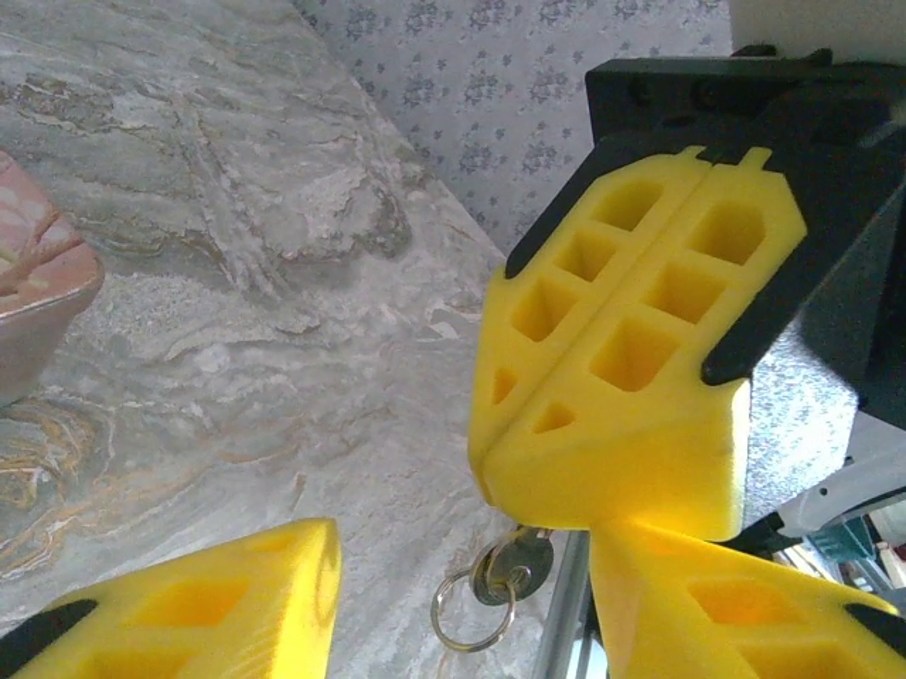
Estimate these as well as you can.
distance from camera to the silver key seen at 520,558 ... 9.7 centimeters.
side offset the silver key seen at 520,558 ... 0.9 centimeters right.
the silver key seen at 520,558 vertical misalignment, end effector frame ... 0.5 centimeters down.
